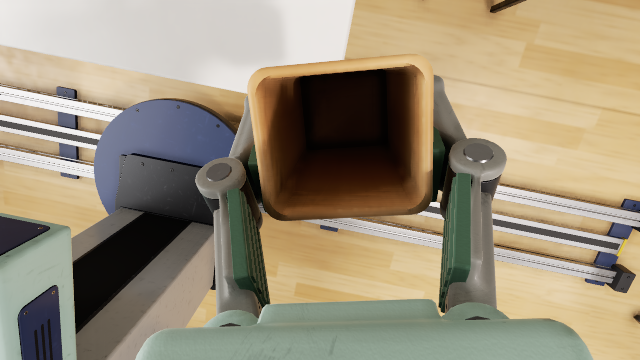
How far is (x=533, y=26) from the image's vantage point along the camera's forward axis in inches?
37.33

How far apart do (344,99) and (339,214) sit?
0.095m

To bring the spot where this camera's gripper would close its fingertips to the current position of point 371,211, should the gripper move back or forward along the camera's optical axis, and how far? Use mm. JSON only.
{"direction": "back", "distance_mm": 32}

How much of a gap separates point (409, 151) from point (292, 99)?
6.0 cm

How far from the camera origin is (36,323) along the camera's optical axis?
1.134 feet

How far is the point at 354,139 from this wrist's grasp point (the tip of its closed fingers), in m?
0.055

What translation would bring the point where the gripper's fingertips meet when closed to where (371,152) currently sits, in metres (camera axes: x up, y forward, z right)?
(-0.007, 0.037, 0.016)

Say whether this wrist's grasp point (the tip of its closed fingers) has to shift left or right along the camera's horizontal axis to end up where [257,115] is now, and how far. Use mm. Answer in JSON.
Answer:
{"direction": "left", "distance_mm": 27}

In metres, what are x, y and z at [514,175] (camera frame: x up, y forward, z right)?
(0.014, 1.072, 0.598)

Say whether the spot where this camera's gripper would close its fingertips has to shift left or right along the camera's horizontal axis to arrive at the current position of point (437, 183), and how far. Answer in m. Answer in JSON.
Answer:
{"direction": "right", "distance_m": 0.028}

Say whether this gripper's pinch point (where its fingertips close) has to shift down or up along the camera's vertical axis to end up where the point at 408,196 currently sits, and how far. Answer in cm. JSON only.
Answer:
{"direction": "down", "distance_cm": 2.5}

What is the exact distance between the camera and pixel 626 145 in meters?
1.021

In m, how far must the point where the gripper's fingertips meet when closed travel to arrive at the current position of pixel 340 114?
0.052

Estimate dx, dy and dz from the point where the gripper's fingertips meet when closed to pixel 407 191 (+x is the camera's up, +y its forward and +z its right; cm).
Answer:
(-2.4, -2.1, 1.9)

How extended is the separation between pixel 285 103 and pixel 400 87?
0.144 ft

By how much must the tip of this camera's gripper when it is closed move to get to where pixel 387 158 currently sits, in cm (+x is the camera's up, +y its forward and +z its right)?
(-1.1, 2.3, 2.1)

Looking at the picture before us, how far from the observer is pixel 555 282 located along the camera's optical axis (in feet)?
3.830

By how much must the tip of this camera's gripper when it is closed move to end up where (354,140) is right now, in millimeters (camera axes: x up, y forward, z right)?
(1, 54, 9)

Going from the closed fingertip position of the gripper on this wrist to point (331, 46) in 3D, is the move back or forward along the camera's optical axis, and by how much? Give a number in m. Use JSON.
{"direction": "forward", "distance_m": 0.175}

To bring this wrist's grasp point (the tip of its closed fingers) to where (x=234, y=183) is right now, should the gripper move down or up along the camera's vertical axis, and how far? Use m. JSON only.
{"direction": "down", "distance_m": 0.021}
